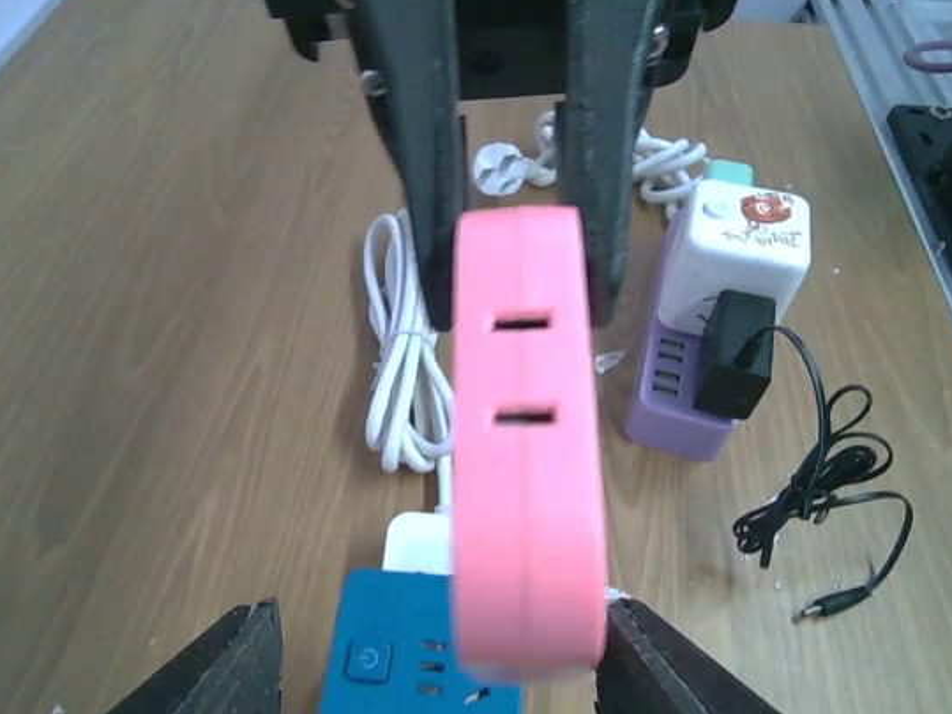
**Question:** How wide should I open the fingers to get around the pink plastic plug?
A) 1.6 cm B) 6.6 cm C) 3.3 cm
**Answer:** A) 1.6 cm

**Question:** Along its longest axis, how long is the pink plastic plug?
A) 1.5 cm B) 3.0 cm C) 6.0 cm
**Answer:** C) 6.0 cm

**Question:** quick check: the blue cube-shaped socket block near column 405, row 713 or the pink plastic plug closer to cam?
A) the blue cube-shaped socket block B) the pink plastic plug
**Answer:** B) the pink plastic plug

